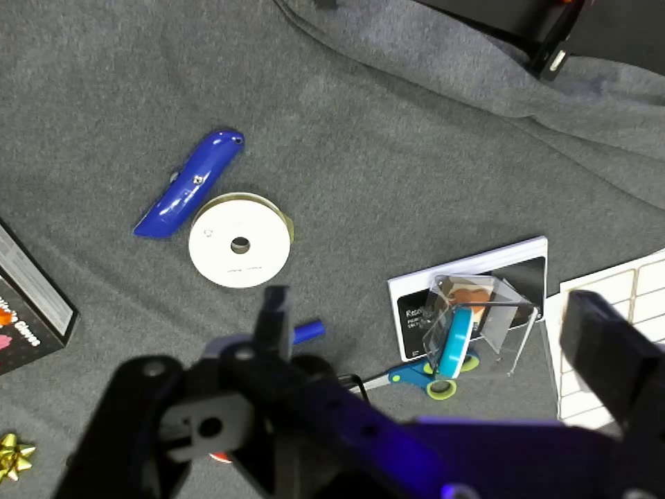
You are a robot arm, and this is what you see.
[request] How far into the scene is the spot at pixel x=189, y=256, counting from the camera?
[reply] 0.538 m.
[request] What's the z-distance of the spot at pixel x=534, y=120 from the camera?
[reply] 0.540 m.
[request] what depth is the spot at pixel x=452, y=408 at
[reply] 0.744 m.
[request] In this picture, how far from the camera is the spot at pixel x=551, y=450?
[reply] 0.089 m.
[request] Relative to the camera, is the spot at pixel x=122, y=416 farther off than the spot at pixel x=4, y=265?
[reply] No.
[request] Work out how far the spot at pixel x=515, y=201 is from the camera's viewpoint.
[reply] 0.585 m.
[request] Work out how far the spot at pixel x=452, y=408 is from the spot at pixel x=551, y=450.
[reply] 0.698 m.
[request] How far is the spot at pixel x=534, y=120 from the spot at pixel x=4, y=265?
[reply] 0.533 m.
